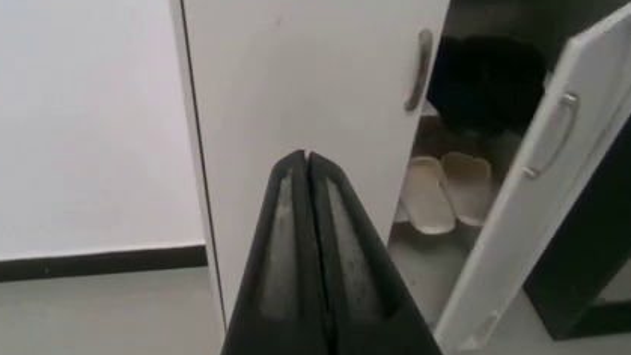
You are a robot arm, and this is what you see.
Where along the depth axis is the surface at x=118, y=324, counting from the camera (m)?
1.038 m, roughly.
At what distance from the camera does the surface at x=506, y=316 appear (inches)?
The camera is 45.2 in from the surface at x=506, y=316.
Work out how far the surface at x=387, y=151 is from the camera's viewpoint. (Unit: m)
About 0.614 m.
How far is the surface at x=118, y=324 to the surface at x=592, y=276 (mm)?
roughly 950 mm
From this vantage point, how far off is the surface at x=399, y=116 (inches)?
Depth: 22.9 in.
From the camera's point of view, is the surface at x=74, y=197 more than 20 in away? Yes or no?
yes
